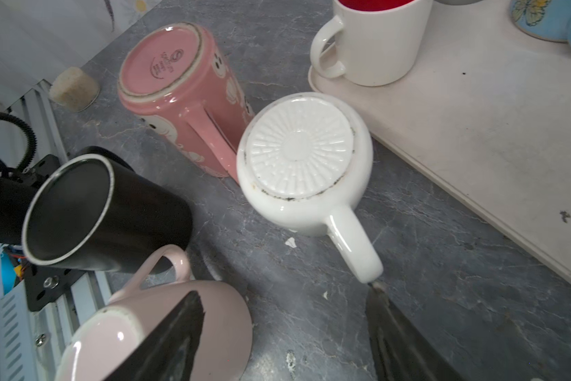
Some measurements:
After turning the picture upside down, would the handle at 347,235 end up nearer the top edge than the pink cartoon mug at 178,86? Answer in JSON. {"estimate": "yes"}
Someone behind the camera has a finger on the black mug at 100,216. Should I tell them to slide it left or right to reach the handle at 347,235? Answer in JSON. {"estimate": "right"}
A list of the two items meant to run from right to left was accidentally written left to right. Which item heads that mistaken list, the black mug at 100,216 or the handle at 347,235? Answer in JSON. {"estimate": "the black mug"}
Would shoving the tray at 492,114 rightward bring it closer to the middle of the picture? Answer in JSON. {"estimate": "no"}
